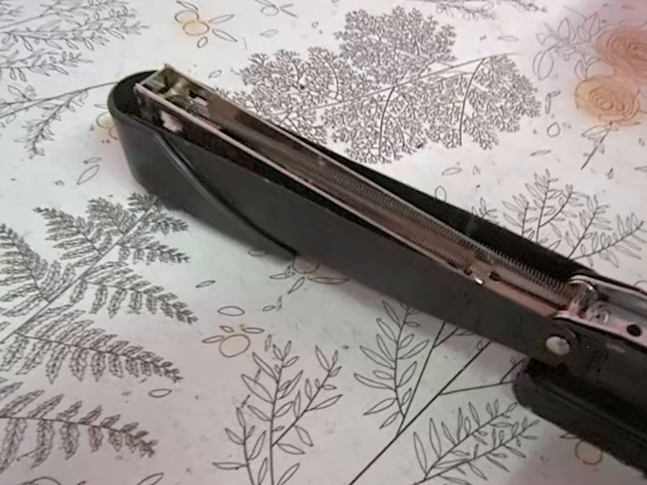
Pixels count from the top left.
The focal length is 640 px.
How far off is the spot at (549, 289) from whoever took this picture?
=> About 157 mm
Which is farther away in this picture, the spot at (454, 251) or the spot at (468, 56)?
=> The spot at (468, 56)
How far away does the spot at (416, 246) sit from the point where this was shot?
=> About 167 mm
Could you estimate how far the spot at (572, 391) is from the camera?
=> About 155 mm
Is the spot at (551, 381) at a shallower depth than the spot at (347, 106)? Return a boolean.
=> True
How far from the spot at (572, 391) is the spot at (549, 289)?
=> About 26 mm
